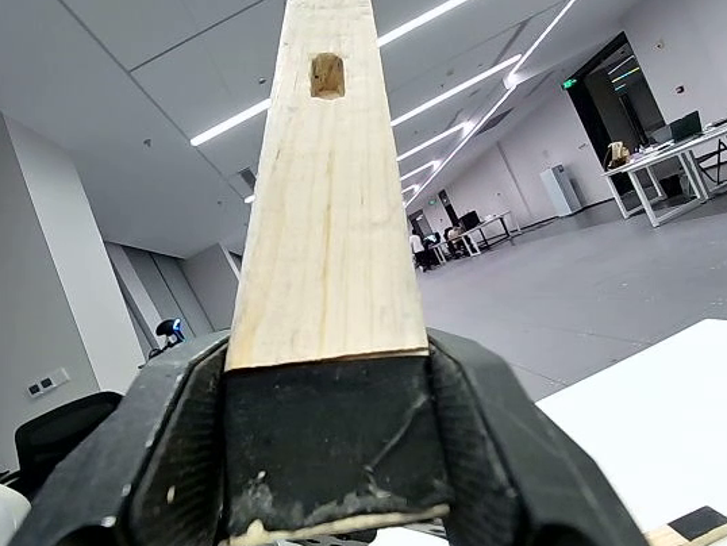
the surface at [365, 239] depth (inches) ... 3.7
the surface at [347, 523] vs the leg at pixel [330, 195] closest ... surface at [347, 523]
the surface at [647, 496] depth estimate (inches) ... 15.5
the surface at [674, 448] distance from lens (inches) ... 17.3
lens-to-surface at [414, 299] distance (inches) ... 3.2
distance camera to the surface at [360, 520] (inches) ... 2.5
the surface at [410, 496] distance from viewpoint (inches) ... 2.6
